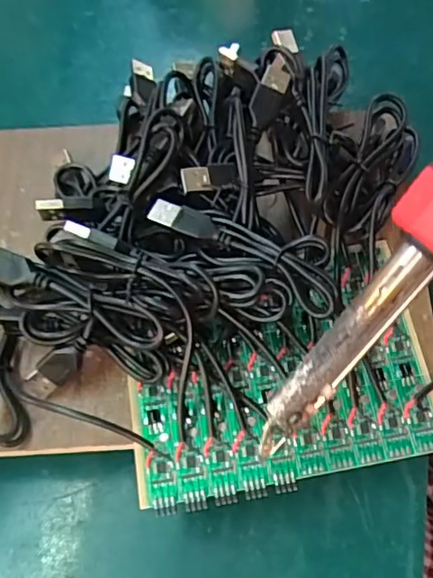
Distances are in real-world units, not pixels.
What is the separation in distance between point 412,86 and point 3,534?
14.81 inches

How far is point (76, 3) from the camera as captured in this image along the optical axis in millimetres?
482

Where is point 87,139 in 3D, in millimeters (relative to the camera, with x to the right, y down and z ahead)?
(-73, -84, 369)

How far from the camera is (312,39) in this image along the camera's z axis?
1.438 feet

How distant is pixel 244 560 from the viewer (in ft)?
0.838

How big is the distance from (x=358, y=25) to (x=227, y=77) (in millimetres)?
166

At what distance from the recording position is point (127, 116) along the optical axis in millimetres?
358

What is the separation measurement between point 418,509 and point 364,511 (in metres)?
0.027

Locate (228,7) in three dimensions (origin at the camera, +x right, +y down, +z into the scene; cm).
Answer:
(1.5, -20.9, 47.4)

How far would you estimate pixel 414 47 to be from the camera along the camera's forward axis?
0.426 m

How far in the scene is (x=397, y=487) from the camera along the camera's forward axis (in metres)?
0.262

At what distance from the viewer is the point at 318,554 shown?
252 millimetres

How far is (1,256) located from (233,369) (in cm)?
11.4

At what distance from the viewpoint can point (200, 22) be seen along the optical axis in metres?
0.465

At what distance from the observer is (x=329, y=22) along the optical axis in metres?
0.452

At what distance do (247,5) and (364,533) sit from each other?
0.395 metres

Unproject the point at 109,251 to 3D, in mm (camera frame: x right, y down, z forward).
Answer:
(-44, -13, 260)
